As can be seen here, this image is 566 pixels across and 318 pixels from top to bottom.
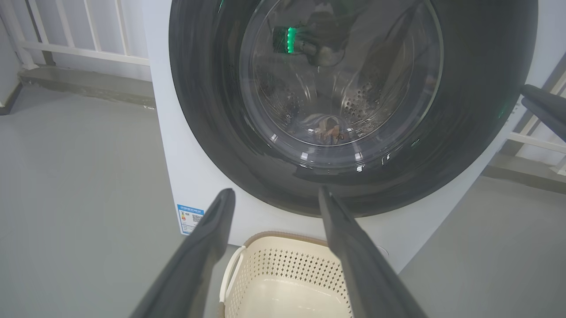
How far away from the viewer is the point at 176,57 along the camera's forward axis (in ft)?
0.949

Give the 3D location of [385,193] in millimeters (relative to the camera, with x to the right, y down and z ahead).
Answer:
(176, 65, 361)

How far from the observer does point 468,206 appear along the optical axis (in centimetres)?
83.6

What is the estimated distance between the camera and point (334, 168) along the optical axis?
382 mm

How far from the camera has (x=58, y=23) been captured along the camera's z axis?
3.266 ft

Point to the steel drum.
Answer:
[362, 96]

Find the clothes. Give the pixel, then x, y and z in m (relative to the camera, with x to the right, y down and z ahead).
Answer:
(329, 131), at (0.084, -0.043, 0.374)

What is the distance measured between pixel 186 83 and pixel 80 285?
1.659 feet

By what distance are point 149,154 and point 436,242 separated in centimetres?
106.6

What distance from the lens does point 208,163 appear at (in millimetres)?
420

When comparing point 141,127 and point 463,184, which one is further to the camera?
point 141,127

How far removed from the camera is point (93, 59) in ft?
3.719

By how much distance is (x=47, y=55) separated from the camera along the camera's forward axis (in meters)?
1.128

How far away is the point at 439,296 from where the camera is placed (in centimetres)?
51.7

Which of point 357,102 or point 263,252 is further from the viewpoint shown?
point 263,252

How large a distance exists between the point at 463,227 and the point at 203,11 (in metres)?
0.982

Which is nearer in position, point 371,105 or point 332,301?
point 371,105

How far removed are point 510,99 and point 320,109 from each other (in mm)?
253

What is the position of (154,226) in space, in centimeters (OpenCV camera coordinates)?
(-35.4, 19.9, 58.7)
